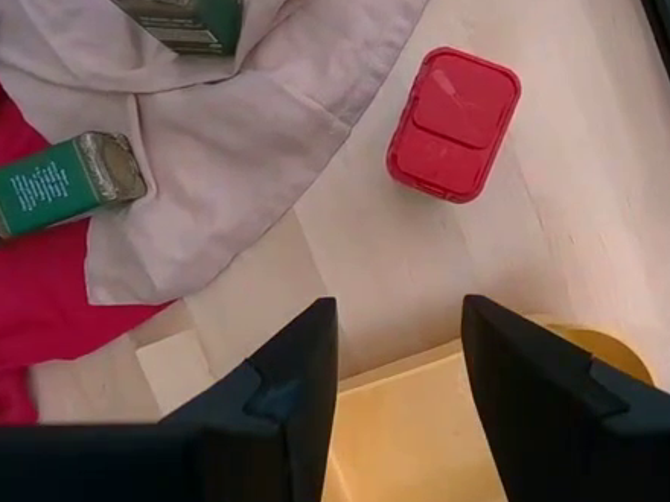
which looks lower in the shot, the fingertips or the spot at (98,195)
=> the fingertips
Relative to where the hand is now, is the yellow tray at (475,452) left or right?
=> right
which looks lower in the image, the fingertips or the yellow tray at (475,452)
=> the yellow tray at (475,452)
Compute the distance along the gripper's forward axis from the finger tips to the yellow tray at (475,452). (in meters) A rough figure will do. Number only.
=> 0.17
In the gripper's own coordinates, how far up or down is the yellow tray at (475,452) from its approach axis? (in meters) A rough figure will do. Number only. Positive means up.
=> -0.20
